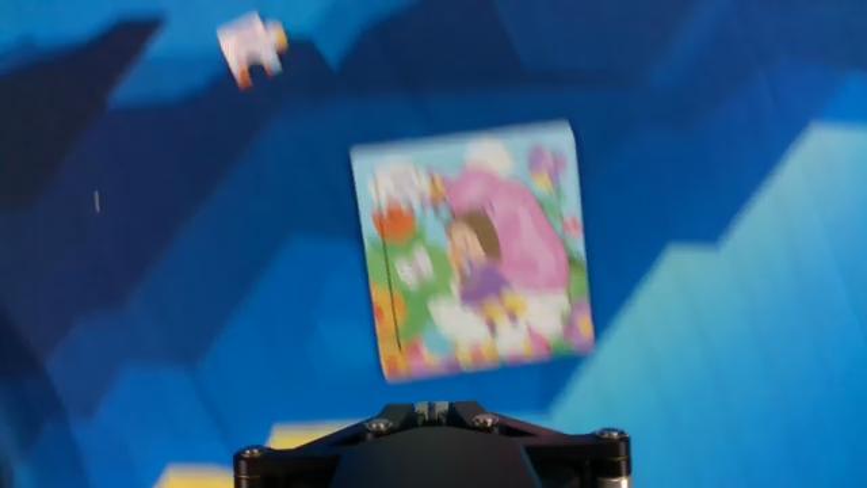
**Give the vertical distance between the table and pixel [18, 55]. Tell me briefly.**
It's 0 mm up.

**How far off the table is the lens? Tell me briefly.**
The camera is at 373 mm.

